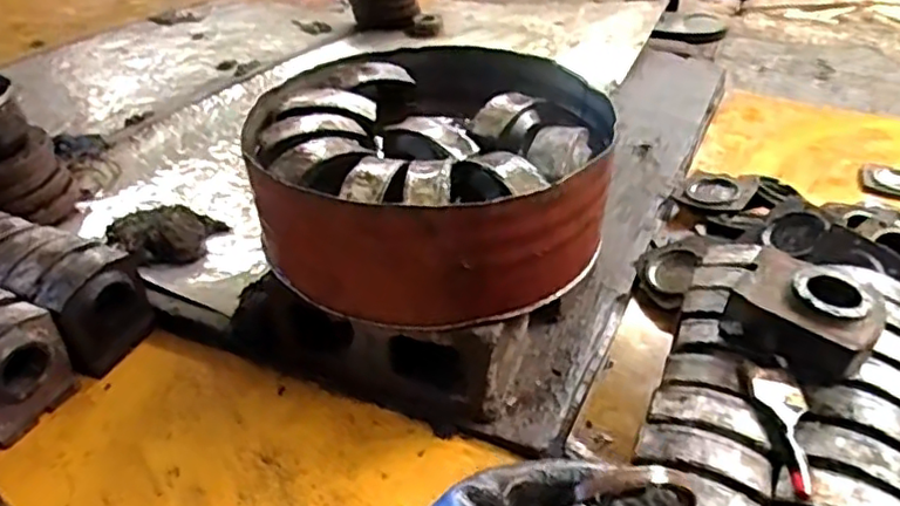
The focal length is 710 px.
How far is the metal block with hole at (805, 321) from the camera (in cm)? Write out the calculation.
Endpoints: (734, 284), (871, 352)
Real size ≈ 20.7 cm
Size in the image = √((871 − 734)² + (352 − 284)²) = 153 px
Distance = focal length × real size ÷ size in the image = 710 × 20.7 ÷ 153 = 96.1 cm
